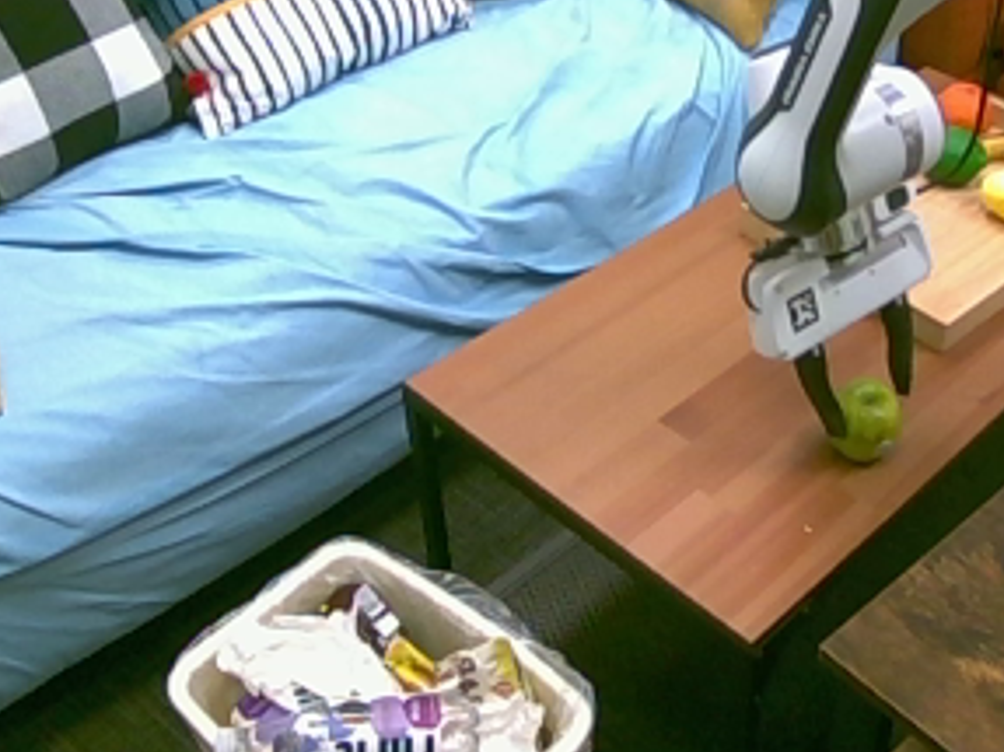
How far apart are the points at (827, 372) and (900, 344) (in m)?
0.092
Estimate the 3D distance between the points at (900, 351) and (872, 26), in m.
0.409
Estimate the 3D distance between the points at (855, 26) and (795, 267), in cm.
27.9
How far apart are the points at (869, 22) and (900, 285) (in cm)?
36.4
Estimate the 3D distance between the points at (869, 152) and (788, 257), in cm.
16.5
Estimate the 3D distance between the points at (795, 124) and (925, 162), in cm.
14.0
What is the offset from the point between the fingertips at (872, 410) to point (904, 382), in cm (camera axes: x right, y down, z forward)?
3.1, -2.4, 1.4
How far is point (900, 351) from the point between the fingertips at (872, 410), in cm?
6.0
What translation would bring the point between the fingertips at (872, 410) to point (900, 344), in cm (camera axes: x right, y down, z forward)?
2.6, -6.0, 0.2
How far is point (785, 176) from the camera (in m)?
1.040
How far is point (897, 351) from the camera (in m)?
1.276
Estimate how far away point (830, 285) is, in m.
1.209
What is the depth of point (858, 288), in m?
1.226
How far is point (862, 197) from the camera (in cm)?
107.0
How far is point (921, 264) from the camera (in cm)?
127.2
